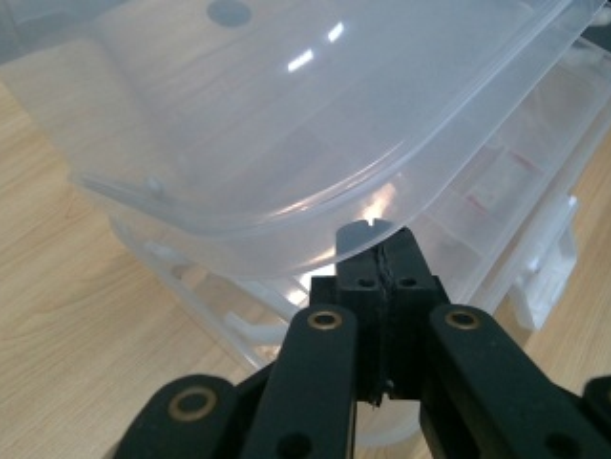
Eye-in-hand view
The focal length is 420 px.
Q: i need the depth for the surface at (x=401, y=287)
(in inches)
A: 3.1 in.
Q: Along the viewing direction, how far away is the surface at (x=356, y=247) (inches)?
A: 3.9 in.
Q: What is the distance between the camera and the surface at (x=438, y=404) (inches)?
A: 2.8 in.
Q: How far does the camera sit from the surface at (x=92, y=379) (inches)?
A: 10.4 in.
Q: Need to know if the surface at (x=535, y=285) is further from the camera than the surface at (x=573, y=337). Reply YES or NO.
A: NO.
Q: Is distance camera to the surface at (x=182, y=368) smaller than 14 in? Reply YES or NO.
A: YES.
